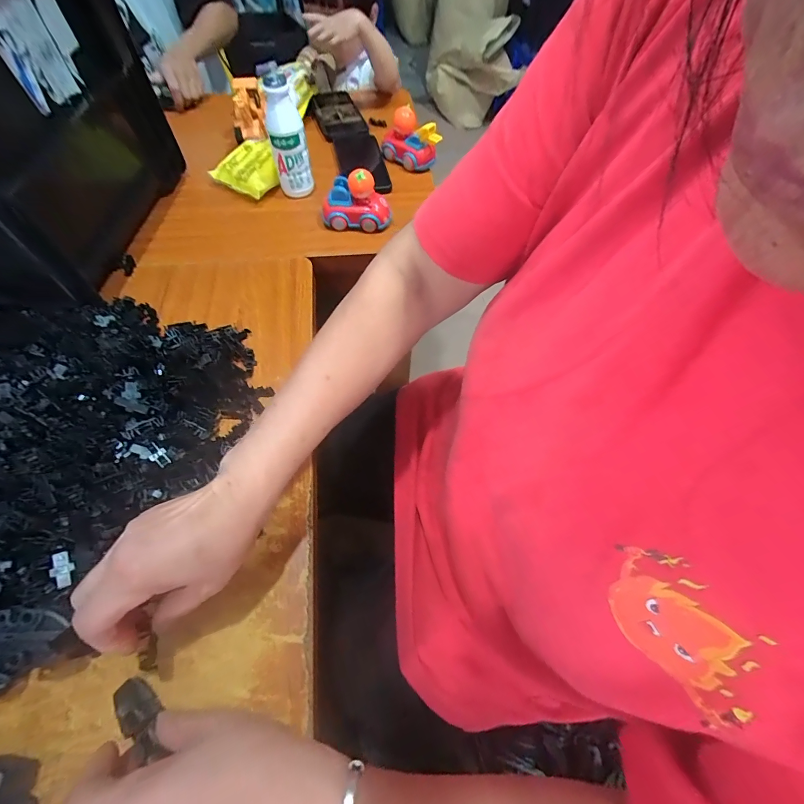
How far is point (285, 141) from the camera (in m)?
0.516
